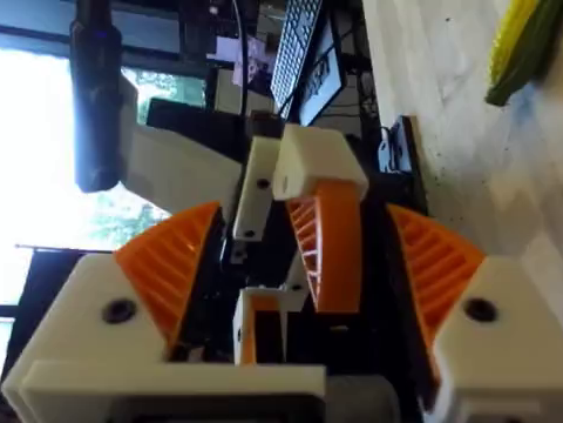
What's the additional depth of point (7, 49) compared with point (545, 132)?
about 111.6 in
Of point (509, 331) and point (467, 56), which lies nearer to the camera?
point (509, 331)
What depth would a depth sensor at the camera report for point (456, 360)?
about 5.5 in
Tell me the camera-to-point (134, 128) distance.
about 11.8 in
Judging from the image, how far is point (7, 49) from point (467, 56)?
about 142.4 in
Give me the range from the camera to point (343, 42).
about 33.1 in
